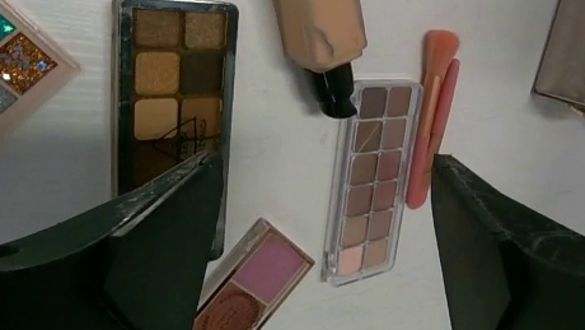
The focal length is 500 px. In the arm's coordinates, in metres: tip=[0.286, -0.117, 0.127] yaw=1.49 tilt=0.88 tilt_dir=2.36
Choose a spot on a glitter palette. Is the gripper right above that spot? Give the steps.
Glitter palette: at (5, 66)
Spot straight below the gripper: (192, 97)
Error right in the image ≈ -0.070 m
Error up in the image ≈ 0.021 m
Image right, in the arm's axes = (cos(yaw), sin(yaw)) = (cos(1.49), sin(1.49)) = (0.081, 0.997)
Image up, in the arm's axes = (-sin(yaw), cos(yaw)) = (-0.997, 0.081)
Move = error right × image right + error up × image up = -0.070 × (0.081, 0.997) + 0.021 × (-0.997, 0.081) = (-0.027, -0.068) m
New position = tip + move = (0.286, -0.117) + (-0.027, -0.068) = (0.259, -0.185) m
Length of the move = √((-0.027)² + (-0.068)²) = 0.073 m
Lined up (within 0.02 m)? 0.073 ≥ 0.02, so no
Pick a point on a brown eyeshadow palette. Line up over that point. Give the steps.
Brown eyeshadow palette: at (176, 43)
Spot straight below the gripper: (192, 97)
Error right in the image ≈ -0.006 m
Error up in the image ≈ 0.025 m
Image right, in the arm's axes = (cos(yaw), sin(yaw)) = (cos(1.49), sin(1.49)) = (0.081, 0.997)
Image up, in the arm's axes = (-sin(yaw), cos(yaw)) = (-0.997, 0.081)
Move = error right × image right + error up × image up = -0.006 × (0.081, 0.997) + 0.025 × (-0.997, 0.081) = (-0.025, -0.004) m
New position = tip + move = (0.286, -0.117) + (-0.025, -0.004) = (0.261, -0.121) m
Length of the move = √((-0.025)² + (-0.004)²) = 0.025 m
Lined up before moving (within 0.02 m)? 0.025 ≥ 0.02, so no
